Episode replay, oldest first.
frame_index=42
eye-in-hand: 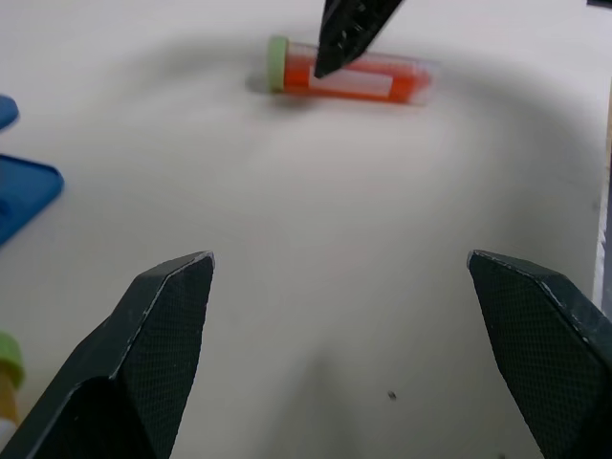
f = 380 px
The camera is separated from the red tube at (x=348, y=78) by 0.247 meters.
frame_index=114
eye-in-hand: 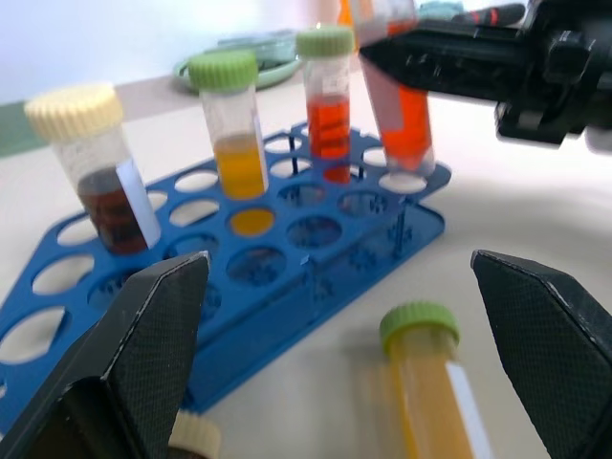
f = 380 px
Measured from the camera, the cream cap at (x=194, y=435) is 0.129 meters away.
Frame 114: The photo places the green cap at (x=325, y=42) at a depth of 0.208 meters.
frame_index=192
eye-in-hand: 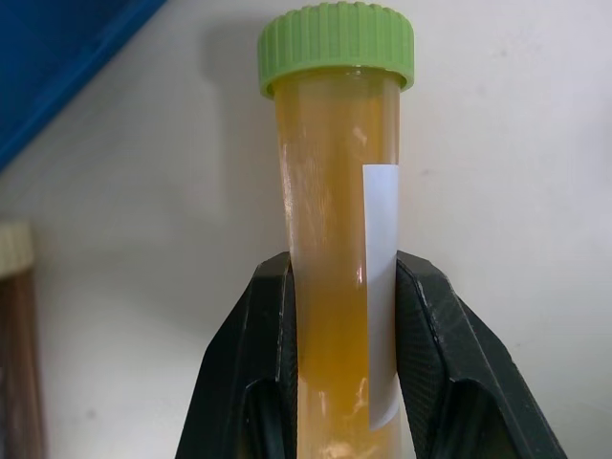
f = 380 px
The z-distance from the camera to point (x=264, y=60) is 0.078 meters.
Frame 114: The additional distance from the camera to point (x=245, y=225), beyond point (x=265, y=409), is 0.046 meters.
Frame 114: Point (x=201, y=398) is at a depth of 0.164 meters.
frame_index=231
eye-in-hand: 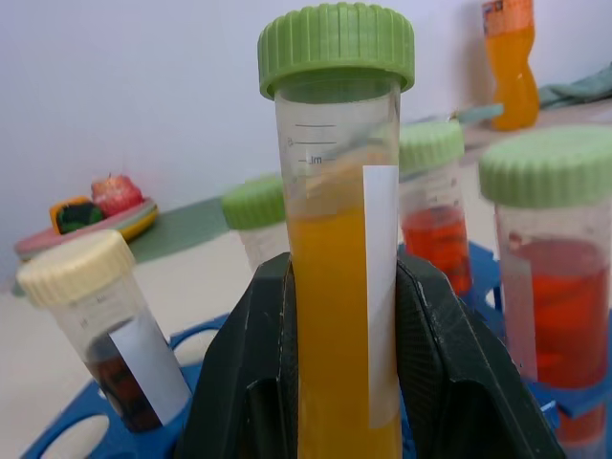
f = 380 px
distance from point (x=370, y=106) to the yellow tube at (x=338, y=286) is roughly 0.036 meters
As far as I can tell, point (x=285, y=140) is 0.080 meters from the camera.
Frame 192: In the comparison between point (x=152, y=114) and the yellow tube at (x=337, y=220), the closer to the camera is the yellow tube at (x=337, y=220).
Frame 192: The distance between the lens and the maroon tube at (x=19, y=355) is 0.107 meters.
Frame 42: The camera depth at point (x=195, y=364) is 0.085 meters.
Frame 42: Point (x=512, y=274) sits 0.081 meters from the camera.
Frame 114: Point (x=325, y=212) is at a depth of 0.203 meters.
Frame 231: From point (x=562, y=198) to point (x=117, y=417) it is 0.175 meters.
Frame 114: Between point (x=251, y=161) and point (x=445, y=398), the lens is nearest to point (x=445, y=398).
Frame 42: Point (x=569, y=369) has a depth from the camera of 0.063 meters.
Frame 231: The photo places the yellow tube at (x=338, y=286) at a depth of 0.078 meters.
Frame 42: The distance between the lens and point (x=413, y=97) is 0.252 meters.
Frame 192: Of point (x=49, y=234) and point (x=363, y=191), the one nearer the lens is point (x=363, y=191).
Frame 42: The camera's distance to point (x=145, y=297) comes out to 0.068 meters.
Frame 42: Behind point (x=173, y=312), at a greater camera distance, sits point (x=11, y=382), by 0.033 meters.
